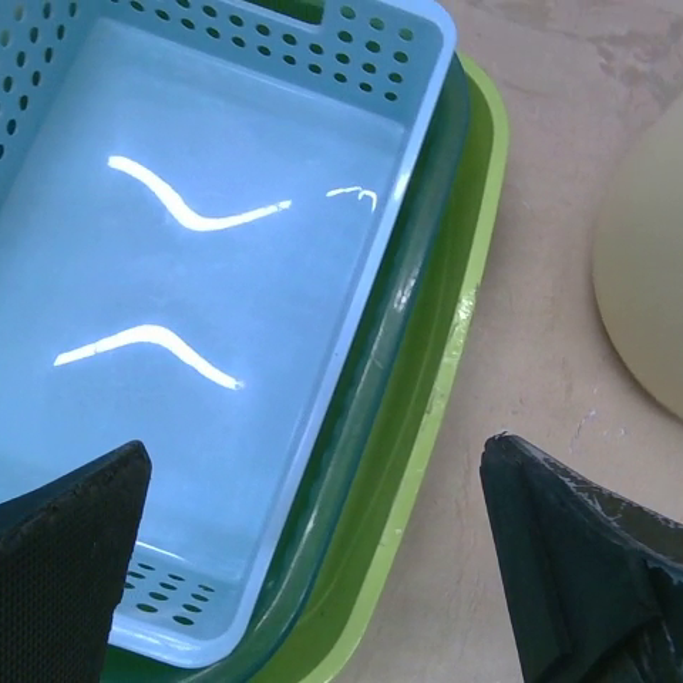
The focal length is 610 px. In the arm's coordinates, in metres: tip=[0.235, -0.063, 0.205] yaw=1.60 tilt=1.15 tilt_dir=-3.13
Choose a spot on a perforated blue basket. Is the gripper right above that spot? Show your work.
Perforated blue basket: pixel (83, 283)
Where the gripper would land: (327, 490)
Error right in the picture ≈ -0.132 m
Error up in the picture ≈ 0.111 m
Picture right, in the arm's axes = (cos(yaw), sin(yaw)) = (cos(1.60), sin(1.60)) = (-0.029, 1.000)
Picture up, in the arm's axes = (-sin(yaw), cos(yaw)) = (-1.000, -0.029)
Move = error right × picture right + error up × picture up = -0.132 × (-0.029, 1.000) + 0.111 × (-1.000, -0.029) = (-0.107, -0.135) m
Target = tip + move = (0.235, -0.063) + (-0.107, -0.135) = (0.128, -0.198) m
Distance to move = √((-0.107)² + (-0.135)²) = 0.172 m
Lined up (within 0.02 m)? 0.172 ≥ 0.02, so no
